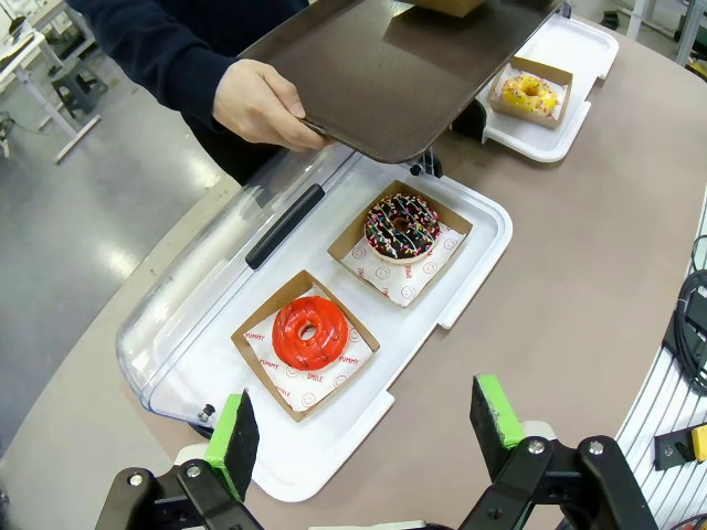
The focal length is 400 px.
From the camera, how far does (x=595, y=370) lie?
41.3cm

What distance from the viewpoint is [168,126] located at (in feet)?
7.38

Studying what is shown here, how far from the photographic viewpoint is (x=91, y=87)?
275.2 cm

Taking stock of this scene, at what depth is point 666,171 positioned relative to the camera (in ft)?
1.64

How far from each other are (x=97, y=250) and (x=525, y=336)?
2197 millimetres

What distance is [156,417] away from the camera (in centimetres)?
48.7

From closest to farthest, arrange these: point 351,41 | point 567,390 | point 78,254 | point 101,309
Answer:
point 567,390, point 351,41, point 101,309, point 78,254

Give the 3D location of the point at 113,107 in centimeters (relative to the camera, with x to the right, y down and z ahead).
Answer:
(-186.4, -126.2, 254.0)

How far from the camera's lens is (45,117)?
9.268 feet

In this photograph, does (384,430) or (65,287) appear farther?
(65,287)

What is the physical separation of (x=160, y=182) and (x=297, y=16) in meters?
1.87

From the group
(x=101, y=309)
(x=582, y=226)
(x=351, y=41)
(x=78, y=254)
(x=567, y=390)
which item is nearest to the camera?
(x=567, y=390)

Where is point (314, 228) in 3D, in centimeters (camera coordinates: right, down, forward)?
(-5.4, -5.9, 55.9)

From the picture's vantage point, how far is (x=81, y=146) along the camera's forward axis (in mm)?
2419

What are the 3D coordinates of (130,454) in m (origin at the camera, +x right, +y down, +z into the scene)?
(-0.933, 0.777, 1.375)

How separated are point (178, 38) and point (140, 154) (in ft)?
7.18

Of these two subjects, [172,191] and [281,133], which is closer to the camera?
[281,133]

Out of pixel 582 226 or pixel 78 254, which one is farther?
pixel 78 254

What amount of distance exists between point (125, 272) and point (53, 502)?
50.19 inches

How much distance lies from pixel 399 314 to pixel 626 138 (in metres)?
0.49

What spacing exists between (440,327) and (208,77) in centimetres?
38.7

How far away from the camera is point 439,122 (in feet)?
1.16

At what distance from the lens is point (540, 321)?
45.3cm
